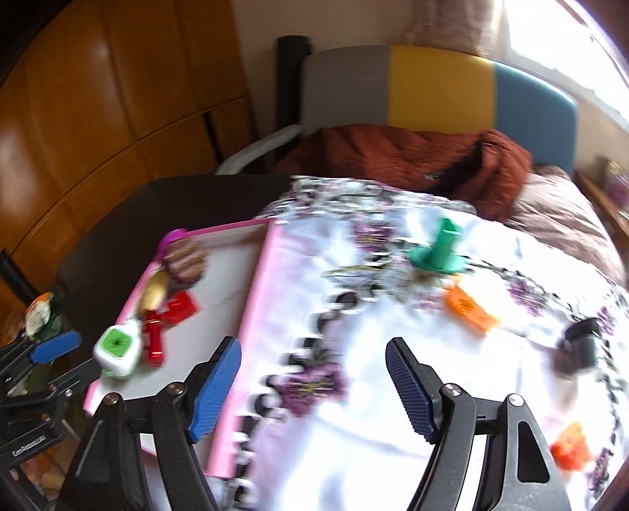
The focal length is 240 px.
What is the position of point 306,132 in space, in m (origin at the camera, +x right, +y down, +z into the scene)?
(-0.025, -0.598, 0.886)

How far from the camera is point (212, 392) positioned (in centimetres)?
7.6

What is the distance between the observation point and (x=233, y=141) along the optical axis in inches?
45.20

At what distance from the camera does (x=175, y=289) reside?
0.286 m

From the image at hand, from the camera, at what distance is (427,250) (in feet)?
0.881

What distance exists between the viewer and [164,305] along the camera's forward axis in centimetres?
26.9

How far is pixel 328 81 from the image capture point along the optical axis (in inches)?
28.13

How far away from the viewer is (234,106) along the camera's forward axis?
41.74 inches

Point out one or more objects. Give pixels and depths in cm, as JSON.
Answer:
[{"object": "floral cloth", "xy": [354, 452], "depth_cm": 14.7}]

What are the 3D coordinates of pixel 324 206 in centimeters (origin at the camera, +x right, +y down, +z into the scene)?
(1.9, -10.7, 36.9)

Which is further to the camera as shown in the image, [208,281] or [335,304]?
[208,281]

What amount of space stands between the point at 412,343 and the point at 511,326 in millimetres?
129

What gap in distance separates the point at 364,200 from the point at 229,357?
12.99 inches

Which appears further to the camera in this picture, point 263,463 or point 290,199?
point 290,199

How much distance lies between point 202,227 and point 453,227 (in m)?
0.388

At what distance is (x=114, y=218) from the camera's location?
558mm

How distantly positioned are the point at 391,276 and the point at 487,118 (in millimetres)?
754

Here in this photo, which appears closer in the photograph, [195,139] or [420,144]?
[420,144]
